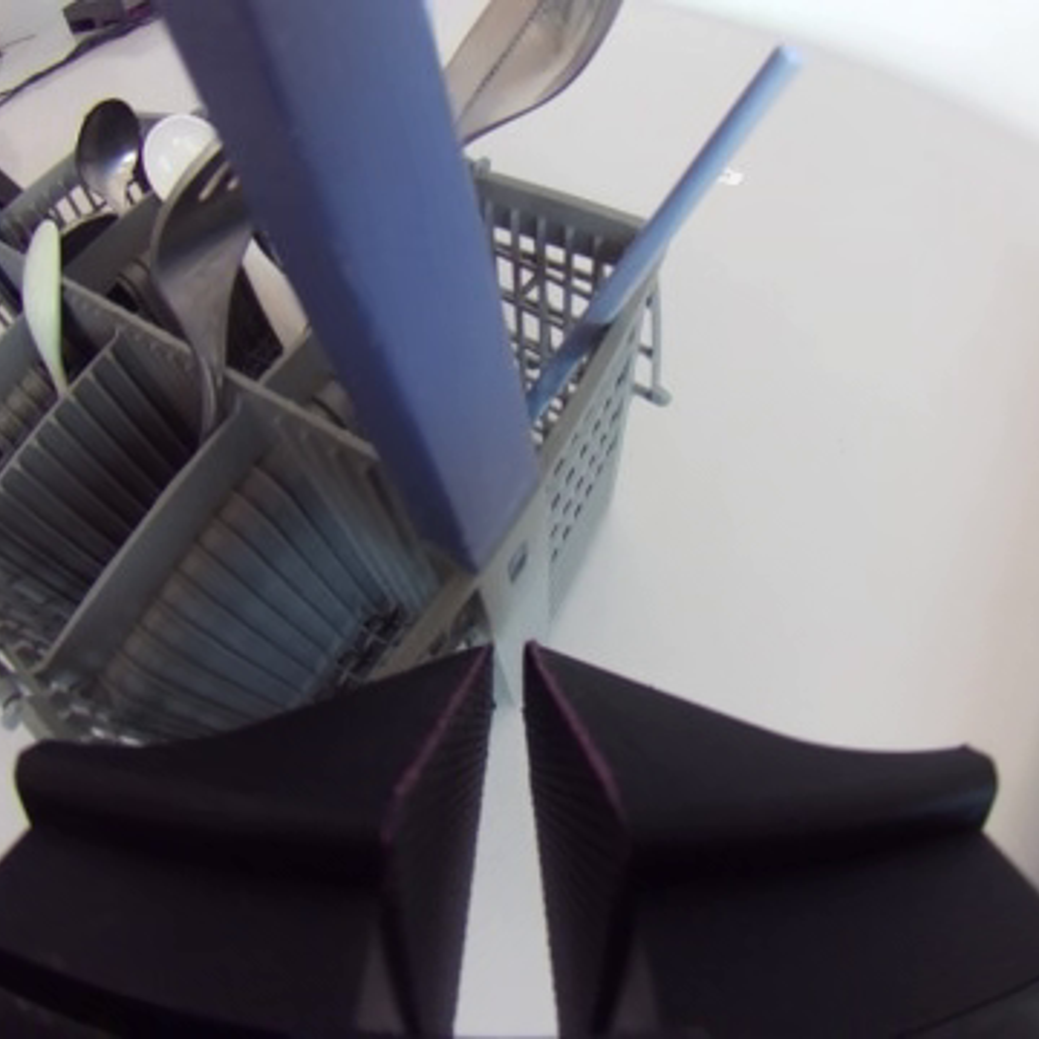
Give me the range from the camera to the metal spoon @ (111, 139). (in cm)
Around 18.4 centimeters

